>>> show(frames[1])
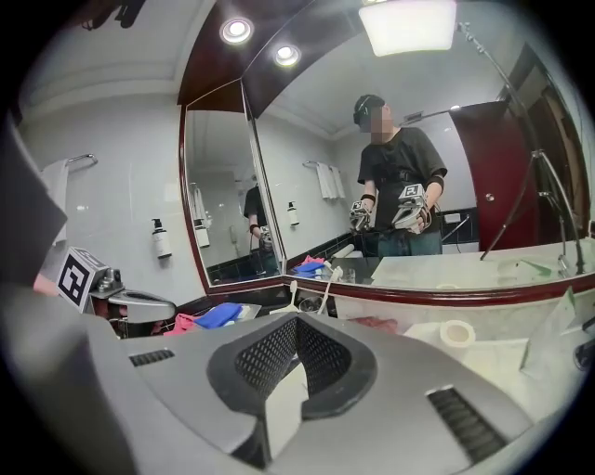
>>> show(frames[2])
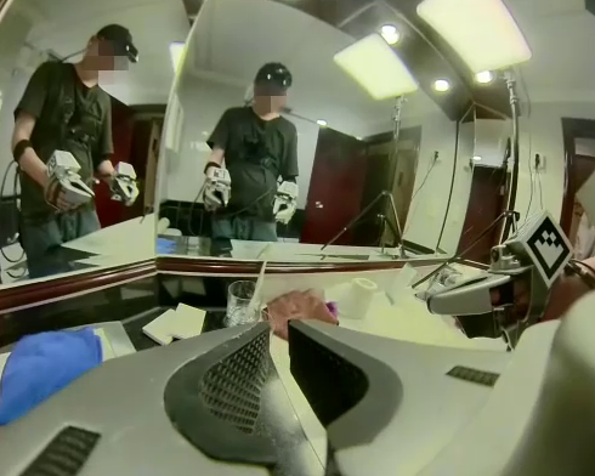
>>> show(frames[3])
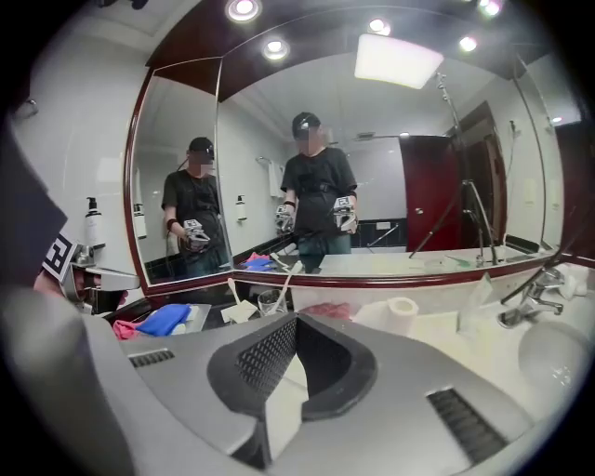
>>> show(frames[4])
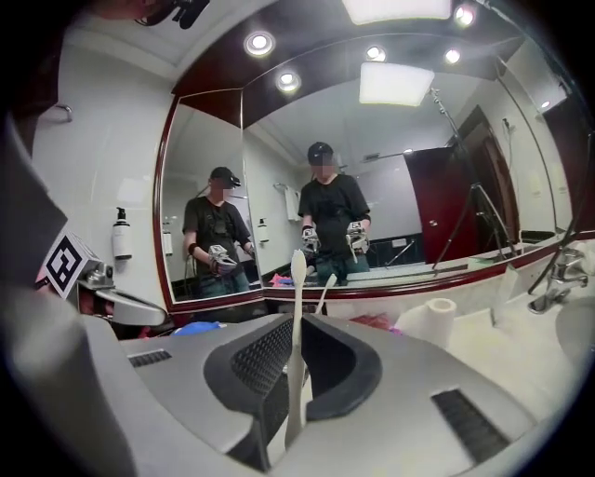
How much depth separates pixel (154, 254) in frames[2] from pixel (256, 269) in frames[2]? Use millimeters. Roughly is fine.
113 mm.
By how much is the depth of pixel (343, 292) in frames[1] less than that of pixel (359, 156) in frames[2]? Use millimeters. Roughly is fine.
1729 mm.
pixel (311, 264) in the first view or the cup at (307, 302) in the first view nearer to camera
The cup at (307, 302) in the first view.
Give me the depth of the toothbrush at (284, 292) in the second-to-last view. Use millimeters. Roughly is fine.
377 mm.
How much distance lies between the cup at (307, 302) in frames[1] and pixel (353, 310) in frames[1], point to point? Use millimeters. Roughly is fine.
135 mm.
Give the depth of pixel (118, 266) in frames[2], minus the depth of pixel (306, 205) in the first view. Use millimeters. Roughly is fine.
-887 mm.
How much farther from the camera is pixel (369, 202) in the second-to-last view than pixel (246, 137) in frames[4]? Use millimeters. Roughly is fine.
1197 mm.
